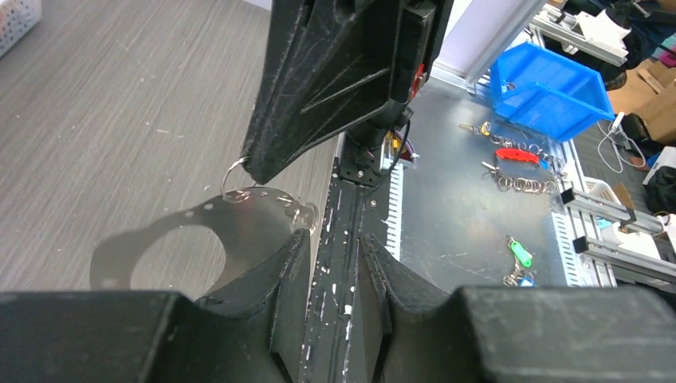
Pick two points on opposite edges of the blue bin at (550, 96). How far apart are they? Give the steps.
True span ≈ 18.6 cm
Opposite edges: (537, 131), (566, 58)
Span in pixels = √((566 − 537)² + (131 − 58)²) = 79 px
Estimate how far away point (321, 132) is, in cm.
16.5
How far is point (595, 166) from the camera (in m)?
2.32
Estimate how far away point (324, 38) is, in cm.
12.7
